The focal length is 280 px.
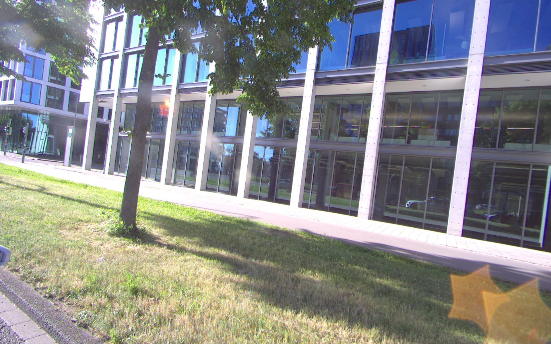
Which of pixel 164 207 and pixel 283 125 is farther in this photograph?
pixel 283 125

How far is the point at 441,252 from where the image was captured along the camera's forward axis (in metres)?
8.15

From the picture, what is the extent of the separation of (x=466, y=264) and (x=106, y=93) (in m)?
29.9

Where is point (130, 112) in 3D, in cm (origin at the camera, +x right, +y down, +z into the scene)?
(-1584, -702, 3063)

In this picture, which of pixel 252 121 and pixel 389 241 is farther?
pixel 252 121

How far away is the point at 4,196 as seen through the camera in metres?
7.66

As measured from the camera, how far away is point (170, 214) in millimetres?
8461

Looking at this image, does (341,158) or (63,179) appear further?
(341,158)

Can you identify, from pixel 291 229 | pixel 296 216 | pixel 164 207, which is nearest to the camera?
pixel 291 229

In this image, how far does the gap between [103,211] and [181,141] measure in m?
16.8

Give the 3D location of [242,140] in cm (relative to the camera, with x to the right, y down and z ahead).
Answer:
(-245, -270, 2000)

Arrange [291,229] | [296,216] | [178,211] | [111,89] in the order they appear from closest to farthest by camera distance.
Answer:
[291,229] < [178,211] < [296,216] < [111,89]

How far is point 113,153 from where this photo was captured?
83.5ft

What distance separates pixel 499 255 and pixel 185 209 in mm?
10518

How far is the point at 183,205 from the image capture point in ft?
38.9

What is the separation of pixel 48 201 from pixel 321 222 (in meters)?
8.84

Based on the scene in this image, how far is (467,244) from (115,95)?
2785 cm

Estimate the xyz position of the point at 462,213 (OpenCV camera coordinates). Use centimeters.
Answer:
(760, 135, 1156)

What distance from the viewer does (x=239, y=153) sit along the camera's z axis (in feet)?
73.3

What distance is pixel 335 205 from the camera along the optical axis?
22.5 meters

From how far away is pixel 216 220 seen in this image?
871 centimetres

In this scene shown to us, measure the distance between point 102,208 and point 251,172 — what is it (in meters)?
10.5

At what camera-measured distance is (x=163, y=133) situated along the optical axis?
24.7 metres
